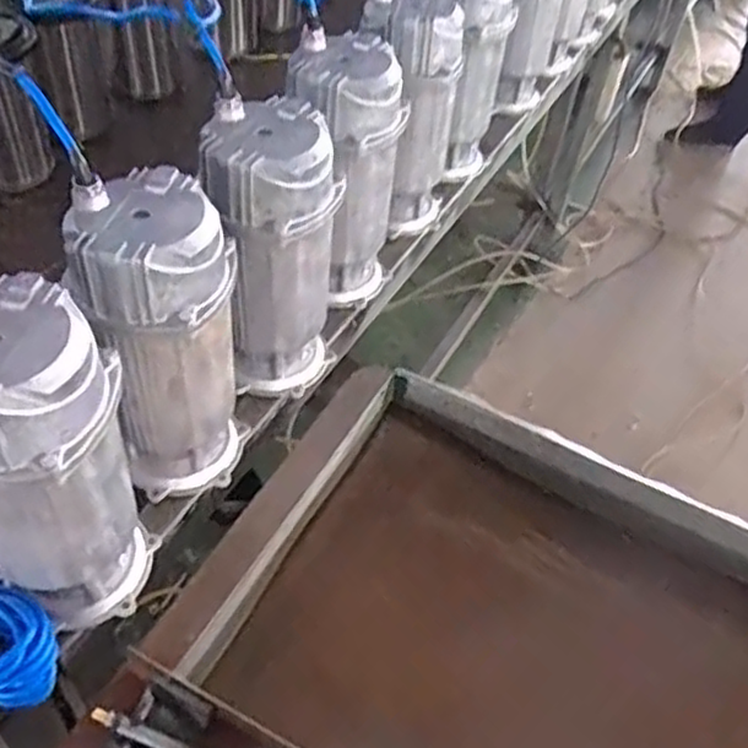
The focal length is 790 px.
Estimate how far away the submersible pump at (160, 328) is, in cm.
70.7
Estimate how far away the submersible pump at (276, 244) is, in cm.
80.7
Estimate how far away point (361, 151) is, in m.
0.862
